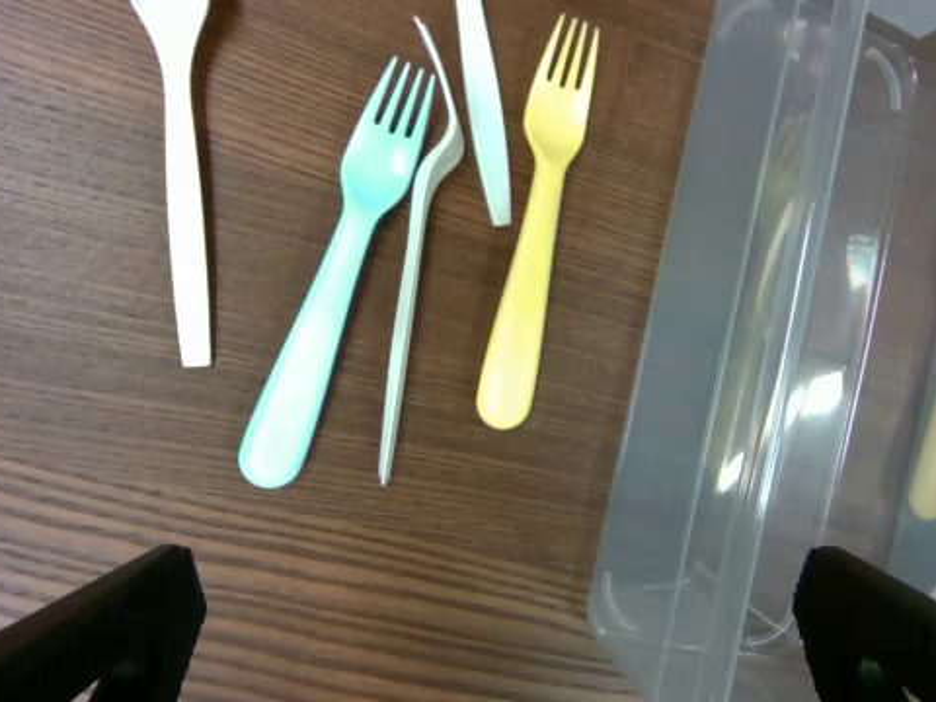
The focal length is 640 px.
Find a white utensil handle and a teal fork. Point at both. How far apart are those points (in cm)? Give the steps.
White utensil handle: pixel (184, 195), depth ≈ 21.5 cm
Teal fork: pixel (383, 147), depth ≈ 23.1 cm
Difference in the image plane ≈ 6.9 cm
Depth difference = 23.1 − 21.5 = 1.6 cm
Distance = √(difference in the image plane² + depth difference²) = √(6.9² + 1.6²) = 7.1 cm
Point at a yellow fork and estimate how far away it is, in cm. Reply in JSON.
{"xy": [556, 114], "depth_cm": 24.9}
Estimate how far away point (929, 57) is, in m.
0.299
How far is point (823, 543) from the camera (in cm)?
29.2
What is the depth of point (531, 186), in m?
0.251
